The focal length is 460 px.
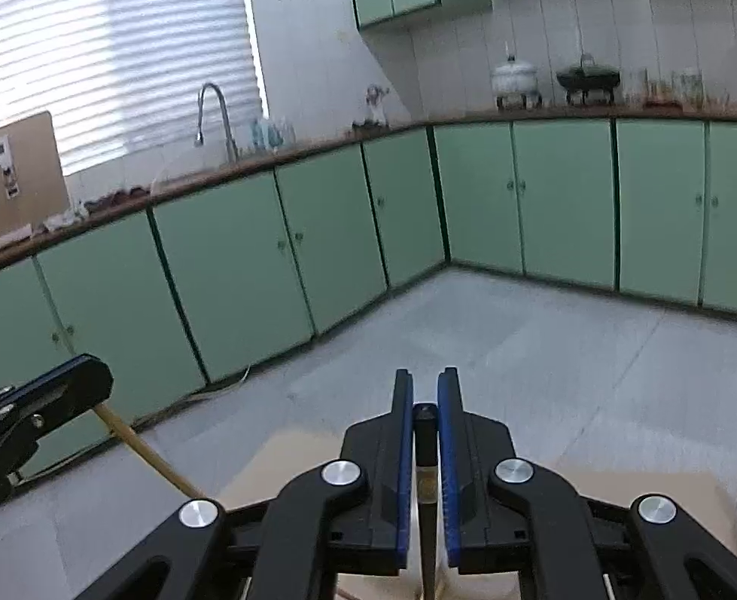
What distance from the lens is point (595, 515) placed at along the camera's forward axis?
7.4 cm

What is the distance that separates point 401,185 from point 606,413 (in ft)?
4.556

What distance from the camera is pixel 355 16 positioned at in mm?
2341

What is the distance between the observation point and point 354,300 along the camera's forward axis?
6.727ft

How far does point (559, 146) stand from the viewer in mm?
1669

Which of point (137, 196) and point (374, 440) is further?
point (137, 196)

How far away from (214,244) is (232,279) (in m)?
0.148

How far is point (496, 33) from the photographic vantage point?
2.192 meters

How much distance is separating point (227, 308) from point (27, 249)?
782 millimetres

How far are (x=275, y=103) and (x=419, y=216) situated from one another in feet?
3.104

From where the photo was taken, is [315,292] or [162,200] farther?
[315,292]

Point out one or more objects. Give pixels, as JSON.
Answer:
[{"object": "black chopstick", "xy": [426, 542]}]

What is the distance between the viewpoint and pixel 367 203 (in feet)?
6.591

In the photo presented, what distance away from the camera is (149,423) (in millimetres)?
1589

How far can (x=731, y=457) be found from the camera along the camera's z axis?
87.6cm

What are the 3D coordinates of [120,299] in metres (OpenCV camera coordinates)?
(-0.855, 0.014, 1.425)

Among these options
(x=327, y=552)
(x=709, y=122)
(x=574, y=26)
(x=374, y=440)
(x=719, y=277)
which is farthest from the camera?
(x=574, y=26)

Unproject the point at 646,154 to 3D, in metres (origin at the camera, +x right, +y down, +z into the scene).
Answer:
(0.997, -0.519, 1.394)
